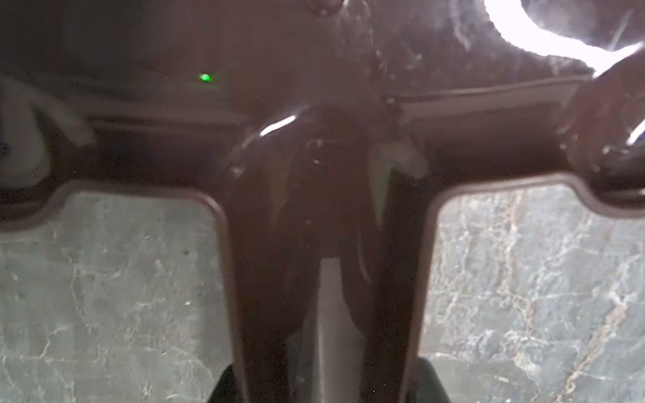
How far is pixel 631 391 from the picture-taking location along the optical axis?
6.04 inches

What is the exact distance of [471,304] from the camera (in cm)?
13.5

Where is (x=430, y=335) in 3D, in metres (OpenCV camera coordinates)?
(0.030, 0.033, 0.144)

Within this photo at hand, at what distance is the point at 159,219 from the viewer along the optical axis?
0.125m

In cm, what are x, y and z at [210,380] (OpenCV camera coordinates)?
(-3.4, 5.0, 16.5)

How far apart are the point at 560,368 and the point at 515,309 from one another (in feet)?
0.093

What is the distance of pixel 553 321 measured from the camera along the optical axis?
0.451ft

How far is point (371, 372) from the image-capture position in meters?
0.097

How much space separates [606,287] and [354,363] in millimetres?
74

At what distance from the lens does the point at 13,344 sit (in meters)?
0.160

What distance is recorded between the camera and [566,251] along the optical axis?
0.400 feet

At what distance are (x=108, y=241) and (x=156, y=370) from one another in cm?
5.0

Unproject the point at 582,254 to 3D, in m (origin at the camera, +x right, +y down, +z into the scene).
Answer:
(0.062, 0.011, 0.122)

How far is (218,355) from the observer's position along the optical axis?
0.513ft

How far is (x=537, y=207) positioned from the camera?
0.115 m
